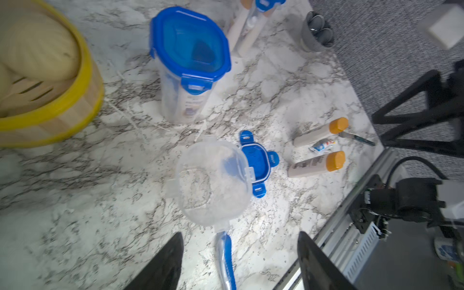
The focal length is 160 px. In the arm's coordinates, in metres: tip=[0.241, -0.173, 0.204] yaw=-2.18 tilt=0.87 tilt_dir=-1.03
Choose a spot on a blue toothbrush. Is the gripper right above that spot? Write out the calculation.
Blue toothbrush: pixel (226, 256)
Where the gripper would land: (185, 215)
Offset right in the image: about 0.069 m
Offset up in the image: about -0.060 m
Image right, in the arm's axes = (cos(yaw), sin(yaw)) = (cos(-2.18), sin(-2.18)) = (-0.572, -0.820)
Image up, in the arm's axes = (-sin(yaw), cos(yaw)) = (0.820, -0.572)
Move = offset right * image right + offset up * image up = 0.069 * (-0.572, -0.820) + (-0.060) * (0.820, -0.572) = (-0.089, -0.022) m
New position = tip + move = (0.241, -0.173) + (-0.089, -0.022) = (0.152, -0.195) m
Distance to move = sqrt((-0.089)^2 + (-0.022)^2) = 0.092 m
Lined up (within 0.02 m)? 0.092 >= 0.02, so no
